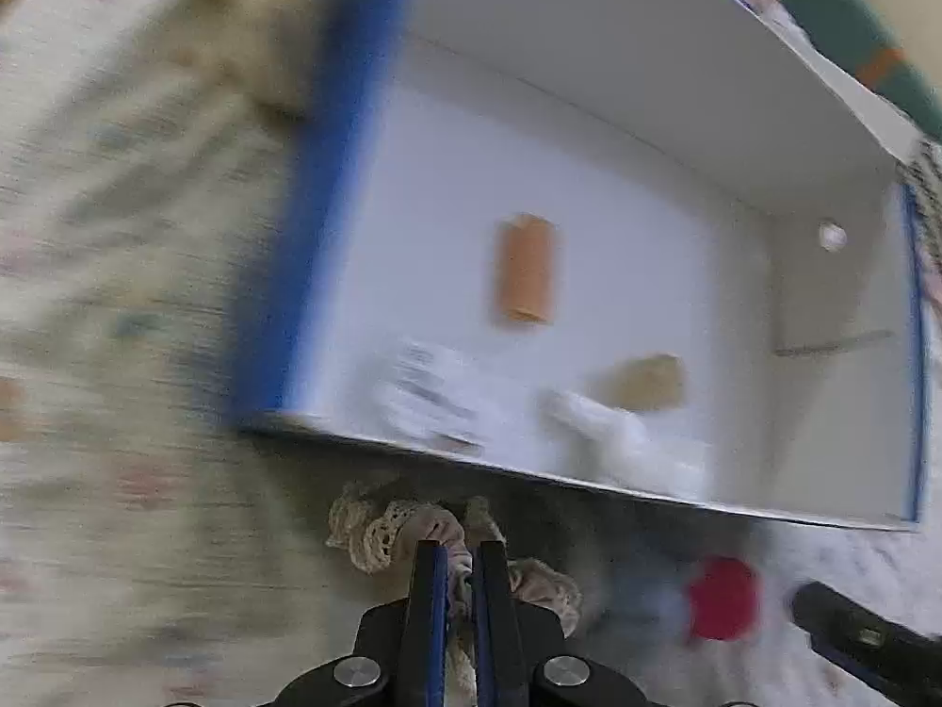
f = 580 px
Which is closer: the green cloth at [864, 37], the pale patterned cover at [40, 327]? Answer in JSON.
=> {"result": "pale patterned cover"}
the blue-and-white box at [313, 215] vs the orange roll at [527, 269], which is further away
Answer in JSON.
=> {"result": "orange roll"}
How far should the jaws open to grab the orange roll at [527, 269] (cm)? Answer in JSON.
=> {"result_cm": 2.9}
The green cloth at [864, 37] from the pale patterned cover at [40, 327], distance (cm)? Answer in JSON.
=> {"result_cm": 162.4}
